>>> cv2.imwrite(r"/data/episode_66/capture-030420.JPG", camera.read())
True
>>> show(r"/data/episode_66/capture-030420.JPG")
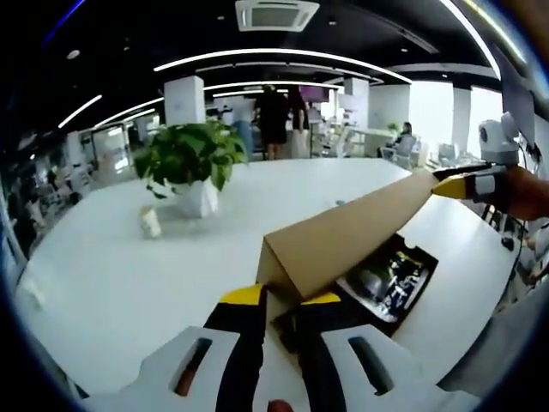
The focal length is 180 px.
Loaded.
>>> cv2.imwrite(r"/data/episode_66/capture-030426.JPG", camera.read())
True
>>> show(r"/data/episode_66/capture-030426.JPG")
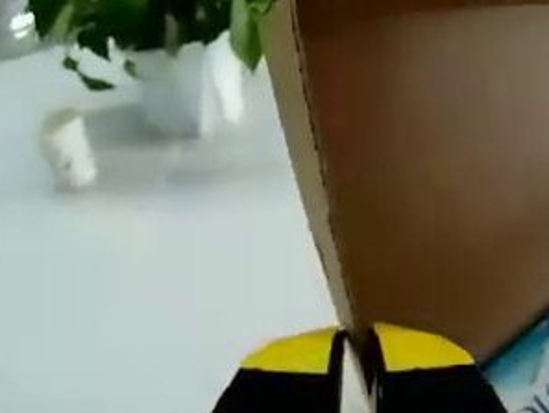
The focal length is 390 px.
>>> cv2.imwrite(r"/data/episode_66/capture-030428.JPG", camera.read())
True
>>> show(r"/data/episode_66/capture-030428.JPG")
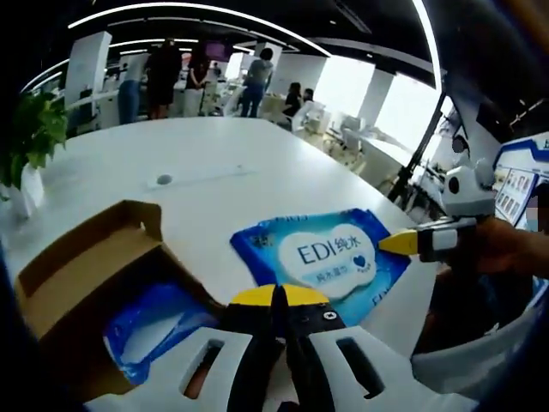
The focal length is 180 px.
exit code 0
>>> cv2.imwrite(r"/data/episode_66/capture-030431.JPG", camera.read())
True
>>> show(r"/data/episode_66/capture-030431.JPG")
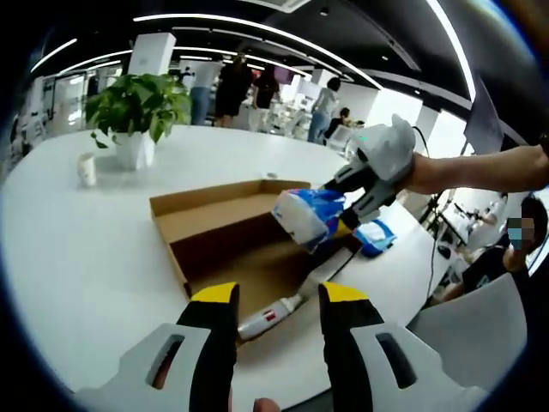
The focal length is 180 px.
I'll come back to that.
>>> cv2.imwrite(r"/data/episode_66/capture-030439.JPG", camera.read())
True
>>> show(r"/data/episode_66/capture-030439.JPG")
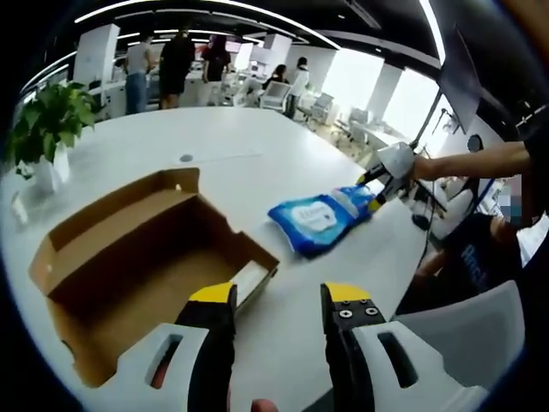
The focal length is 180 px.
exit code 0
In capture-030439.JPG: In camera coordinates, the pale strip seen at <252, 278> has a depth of 20.1 centimetres.
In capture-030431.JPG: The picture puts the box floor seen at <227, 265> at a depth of 29.6 centimetres.
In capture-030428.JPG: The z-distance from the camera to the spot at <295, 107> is 271.8 centimetres.
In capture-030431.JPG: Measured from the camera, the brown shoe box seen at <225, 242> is 27.4 centimetres away.
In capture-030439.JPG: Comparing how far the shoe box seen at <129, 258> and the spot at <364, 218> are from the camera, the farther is the spot at <364, 218>.
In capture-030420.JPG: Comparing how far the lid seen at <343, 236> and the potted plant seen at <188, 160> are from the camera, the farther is the potted plant.
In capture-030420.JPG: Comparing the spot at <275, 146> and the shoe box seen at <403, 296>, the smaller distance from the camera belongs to the shoe box seen at <403, 296>.
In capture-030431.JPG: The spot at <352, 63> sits 385.2 centimetres from the camera.
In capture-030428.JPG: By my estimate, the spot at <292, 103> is 271.3 centimetres from the camera.
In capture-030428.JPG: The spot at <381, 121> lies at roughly 391.8 centimetres from the camera.
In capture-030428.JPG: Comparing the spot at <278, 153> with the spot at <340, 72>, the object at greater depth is the spot at <340, 72>.
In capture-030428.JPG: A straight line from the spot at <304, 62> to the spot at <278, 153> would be 622.9 centimetres long.
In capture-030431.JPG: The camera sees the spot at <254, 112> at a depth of 271.8 centimetres.
